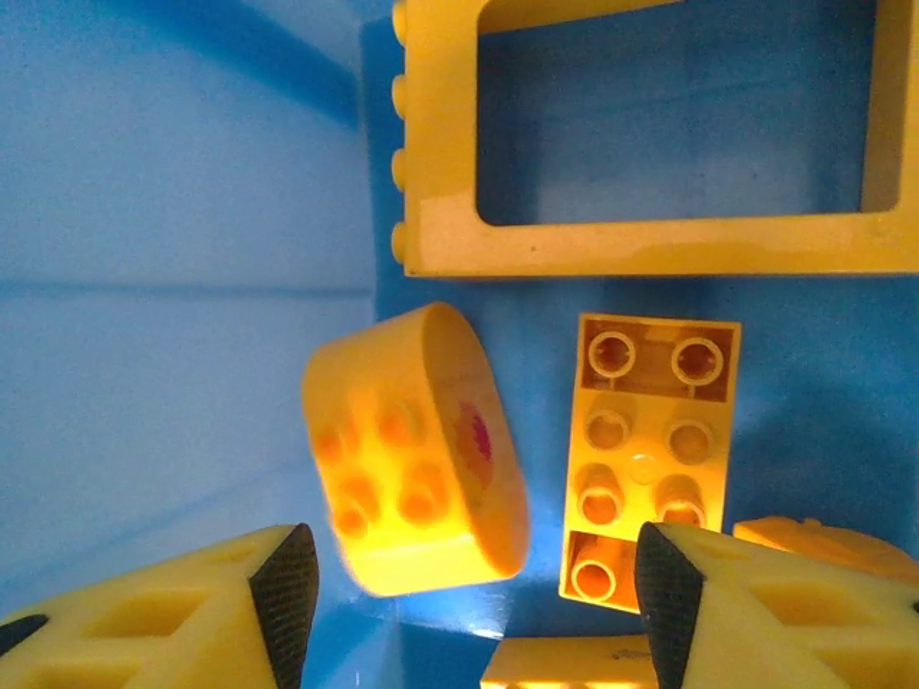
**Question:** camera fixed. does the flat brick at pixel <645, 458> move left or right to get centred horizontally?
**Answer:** left

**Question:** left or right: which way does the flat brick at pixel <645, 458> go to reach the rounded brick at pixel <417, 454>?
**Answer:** left

